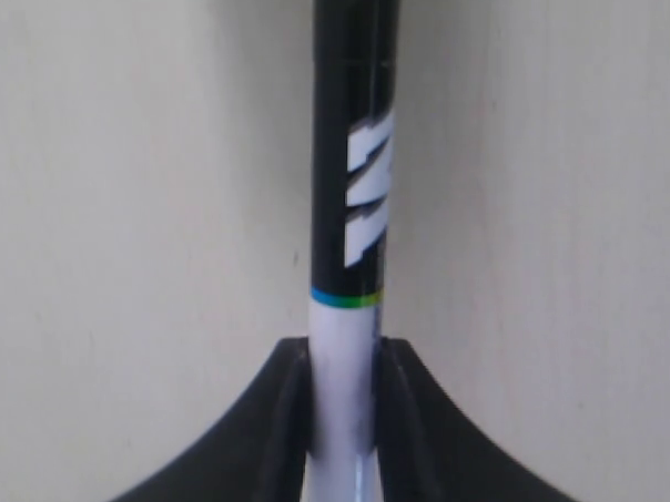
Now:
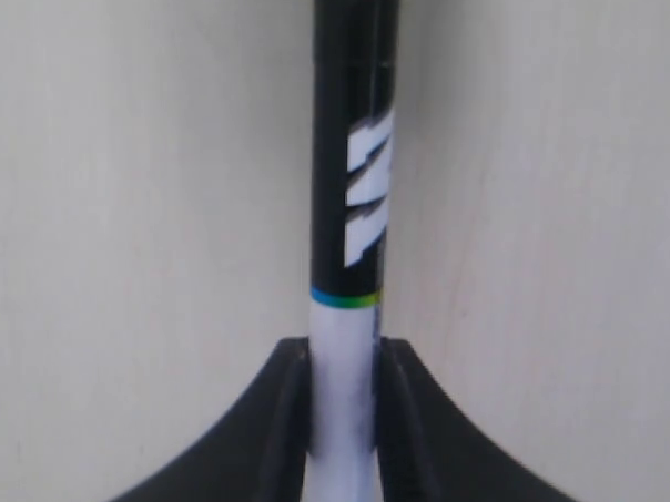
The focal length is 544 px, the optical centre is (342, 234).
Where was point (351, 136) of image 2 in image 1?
moved
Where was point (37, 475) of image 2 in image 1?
[104, 337]
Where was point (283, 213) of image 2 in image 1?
[283, 19]
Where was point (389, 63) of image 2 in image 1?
on the gripper
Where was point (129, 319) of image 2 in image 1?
[156, 164]
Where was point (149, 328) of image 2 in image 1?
[177, 170]
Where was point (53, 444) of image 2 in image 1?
[113, 303]
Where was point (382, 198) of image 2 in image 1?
moved
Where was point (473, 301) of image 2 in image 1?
[497, 78]
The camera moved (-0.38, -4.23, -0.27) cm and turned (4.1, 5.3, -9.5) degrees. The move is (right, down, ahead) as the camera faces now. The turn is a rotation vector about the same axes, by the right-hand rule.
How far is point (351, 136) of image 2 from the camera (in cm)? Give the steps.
Match in image 1: it moved, so can't triangulate
Depth ≈ 9.0 cm
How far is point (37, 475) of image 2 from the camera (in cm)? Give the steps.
Match in image 1: (104, 337)
Lens distortion: small
Corrected for the turn = (104, 337) rotated by (-4.1, -5.3, 9.5) degrees = (19, 336)
Parallax in y = 336 - 475 = -139 px
Pixels from centre = 336 - 234 = 102 px
Depth = (focal length × move down - pixels from centre × move ahead) / parallax = (544 × (-4.23) - 102 × (-0.27)) / (-139) = (-2301.12 - (-27.54)) / (-139) = -2273.58 / (-139) = 16.4 cm
